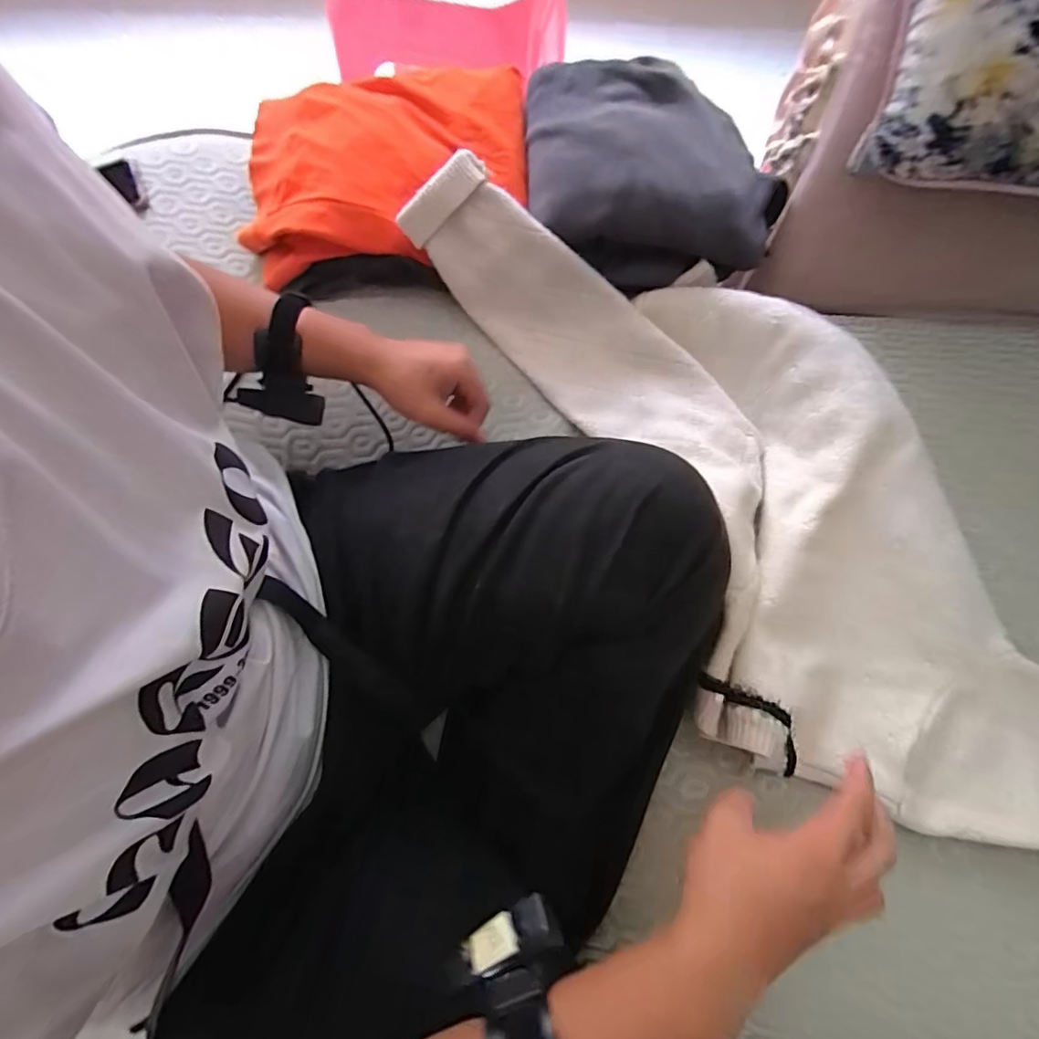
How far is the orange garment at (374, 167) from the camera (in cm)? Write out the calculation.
Opposite edges: (239, 232), (526, 183)
True size ~ 32.3 cm
Apparent size = sqrt((526 - 239)**2 + (232 - 183)**2) = 291 px
Focal length ~ 510 px
Depth = focal length * true size / apparent size = 510 * 32.3 / 291 = 56.6 cm
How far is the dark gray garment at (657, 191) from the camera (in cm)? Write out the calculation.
Opposite edges: (526, 184), (787, 184)
True size ~ 28.2 cm
Apparent size = 787 - 526 = 261 px
Depth = focal length * true size / apparent size = 510 * 28.2 / 261 = 55.1 cm
